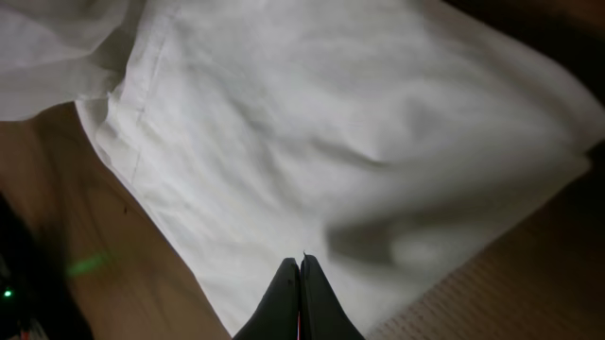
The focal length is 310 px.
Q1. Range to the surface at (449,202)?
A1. 11.1 cm

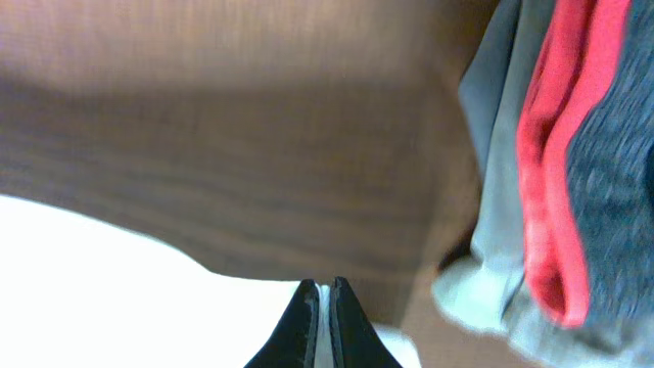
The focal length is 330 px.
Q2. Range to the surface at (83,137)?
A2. 22.9 cm

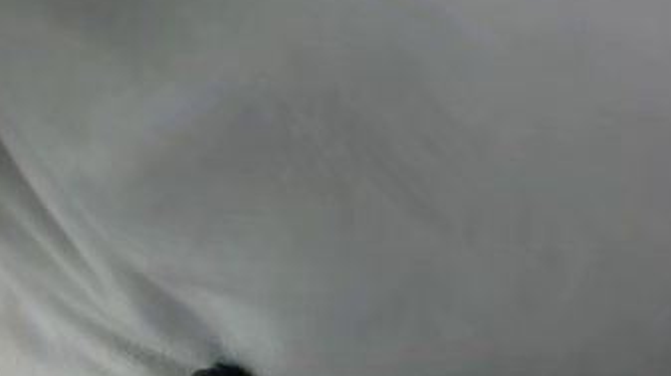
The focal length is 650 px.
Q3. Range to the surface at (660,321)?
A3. 6.6 cm

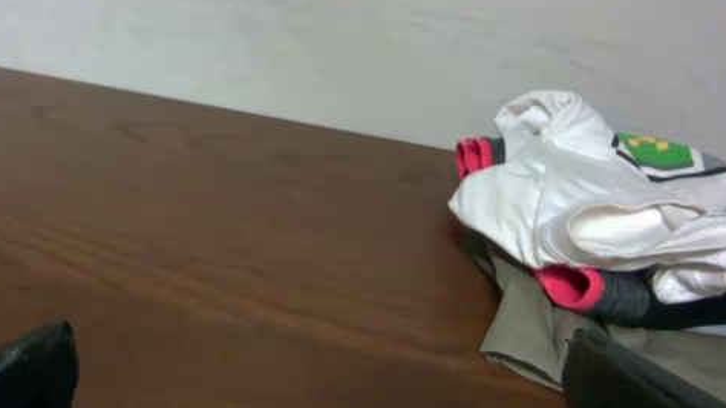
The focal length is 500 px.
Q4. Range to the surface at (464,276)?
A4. 41.4 cm

